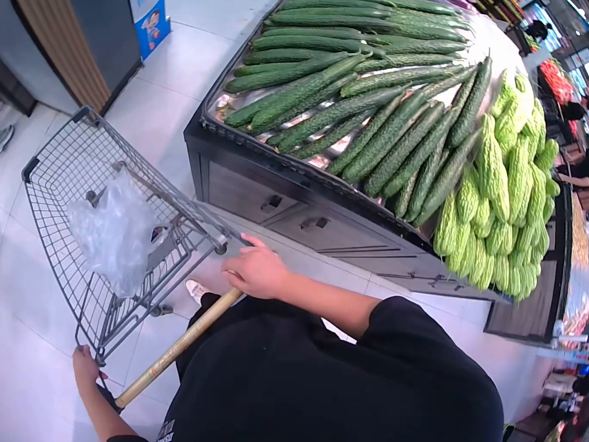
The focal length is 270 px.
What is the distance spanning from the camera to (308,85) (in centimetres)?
52.3

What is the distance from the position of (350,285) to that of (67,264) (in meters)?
1.759

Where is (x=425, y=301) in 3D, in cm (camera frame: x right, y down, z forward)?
(111.4, 66.5, 197.8)

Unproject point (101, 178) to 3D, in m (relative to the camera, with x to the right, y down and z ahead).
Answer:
(-0.768, -0.172, 0.853)

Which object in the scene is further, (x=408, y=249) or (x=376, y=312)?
(x=408, y=249)

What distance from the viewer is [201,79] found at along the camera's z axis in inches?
65.39

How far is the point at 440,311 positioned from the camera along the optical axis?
6.820 ft

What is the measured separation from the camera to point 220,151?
0.687 meters

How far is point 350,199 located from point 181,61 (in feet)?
5.517

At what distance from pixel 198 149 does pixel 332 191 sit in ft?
1.274

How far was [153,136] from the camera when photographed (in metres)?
1.500

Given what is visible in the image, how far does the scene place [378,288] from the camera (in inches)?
72.29

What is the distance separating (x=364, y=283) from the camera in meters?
1.797

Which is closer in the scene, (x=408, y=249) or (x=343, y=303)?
(x=343, y=303)

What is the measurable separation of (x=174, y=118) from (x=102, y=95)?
21.91 inches

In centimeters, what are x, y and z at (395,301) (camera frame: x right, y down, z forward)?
(15.9, 12.4, 38.1)

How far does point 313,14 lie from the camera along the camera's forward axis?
60.9 cm

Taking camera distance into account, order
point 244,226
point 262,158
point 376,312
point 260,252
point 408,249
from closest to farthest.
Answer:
1. point 376,312
2. point 260,252
3. point 262,158
4. point 408,249
5. point 244,226

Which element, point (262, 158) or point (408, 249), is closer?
point (262, 158)

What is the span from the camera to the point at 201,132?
61.9 cm

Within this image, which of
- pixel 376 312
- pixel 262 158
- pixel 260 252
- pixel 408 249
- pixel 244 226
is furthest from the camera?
pixel 244 226

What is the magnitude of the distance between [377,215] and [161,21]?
1806 mm

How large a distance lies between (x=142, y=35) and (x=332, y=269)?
2.033m
